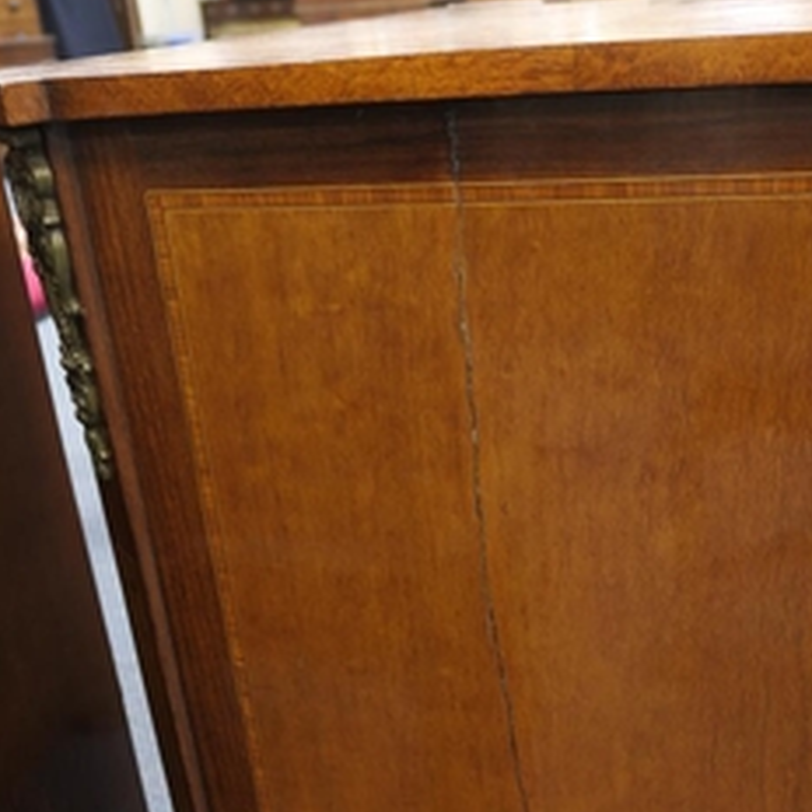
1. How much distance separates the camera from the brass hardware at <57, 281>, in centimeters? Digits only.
94.1
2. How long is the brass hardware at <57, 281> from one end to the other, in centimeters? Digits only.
19.9
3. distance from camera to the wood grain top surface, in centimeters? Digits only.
79.6
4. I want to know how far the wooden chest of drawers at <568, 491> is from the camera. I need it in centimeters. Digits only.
91.4
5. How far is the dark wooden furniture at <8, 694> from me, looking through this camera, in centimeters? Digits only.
114.3
